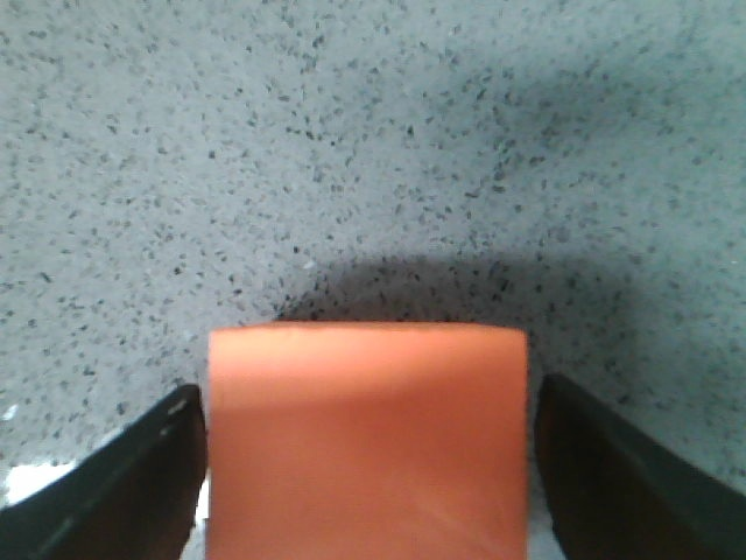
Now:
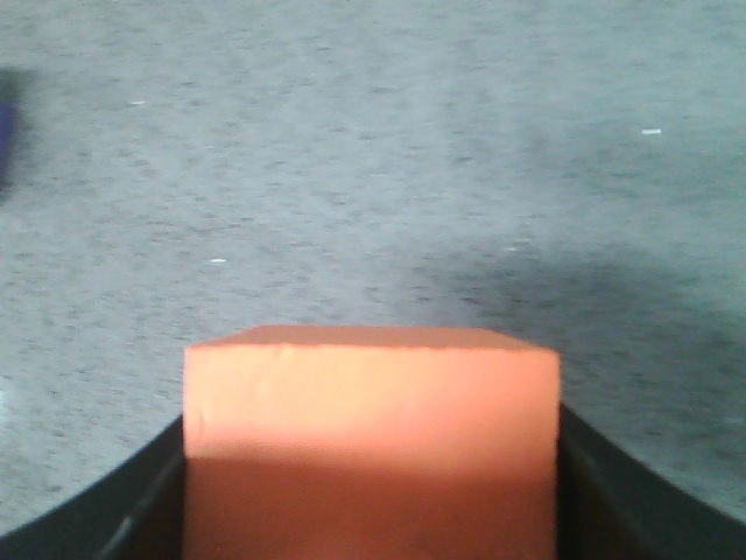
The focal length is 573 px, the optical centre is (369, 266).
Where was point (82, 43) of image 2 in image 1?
out of view
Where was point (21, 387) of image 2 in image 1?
out of view
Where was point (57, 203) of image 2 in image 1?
out of view
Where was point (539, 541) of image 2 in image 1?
on the gripper
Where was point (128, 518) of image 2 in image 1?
on the gripper
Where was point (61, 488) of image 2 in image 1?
out of view
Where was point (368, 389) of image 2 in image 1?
moved
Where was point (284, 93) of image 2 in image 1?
out of view
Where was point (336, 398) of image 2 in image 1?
moved
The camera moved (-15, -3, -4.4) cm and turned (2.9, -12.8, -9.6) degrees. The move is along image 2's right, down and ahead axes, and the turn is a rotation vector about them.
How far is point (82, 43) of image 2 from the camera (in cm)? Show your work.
Same point in image 1: out of view, so can't triangulate
Estimated depth: about 30.4 cm
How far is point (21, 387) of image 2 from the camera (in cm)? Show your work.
Same point in image 1: out of view, so can't triangulate
Estimated depth: about 28.0 cm
